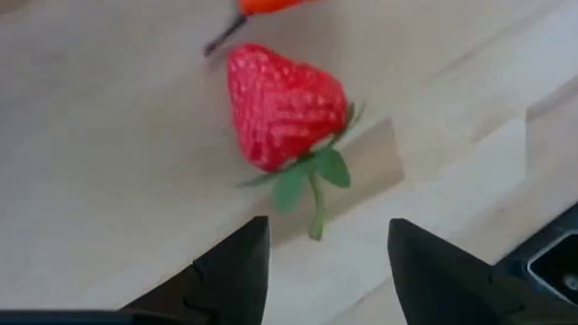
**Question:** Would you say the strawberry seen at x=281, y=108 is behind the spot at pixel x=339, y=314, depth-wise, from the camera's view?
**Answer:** No.

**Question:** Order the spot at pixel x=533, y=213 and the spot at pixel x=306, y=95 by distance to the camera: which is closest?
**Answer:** The spot at pixel x=306, y=95.

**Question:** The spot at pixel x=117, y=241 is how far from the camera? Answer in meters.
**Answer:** 0.112 meters.

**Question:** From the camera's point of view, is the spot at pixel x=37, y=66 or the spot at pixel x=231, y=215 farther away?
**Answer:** The spot at pixel x=231, y=215.

